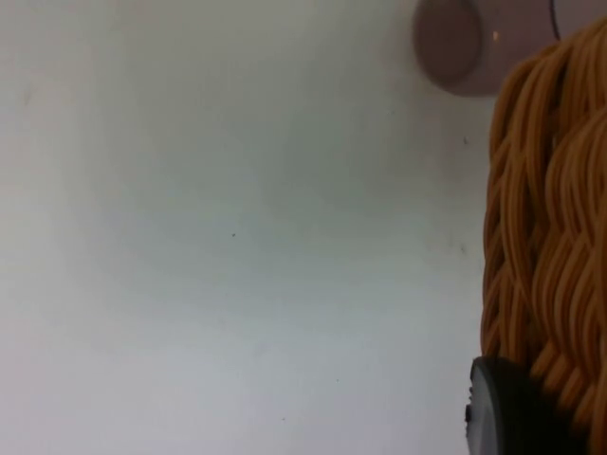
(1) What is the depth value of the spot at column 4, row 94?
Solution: about 23 centimetres
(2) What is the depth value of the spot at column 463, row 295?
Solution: about 34 centimetres
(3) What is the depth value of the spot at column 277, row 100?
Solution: about 27 centimetres
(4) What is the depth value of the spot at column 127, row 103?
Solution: about 24 centimetres
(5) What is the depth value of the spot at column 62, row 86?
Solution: about 23 centimetres
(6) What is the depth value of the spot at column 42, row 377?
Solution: about 25 centimetres
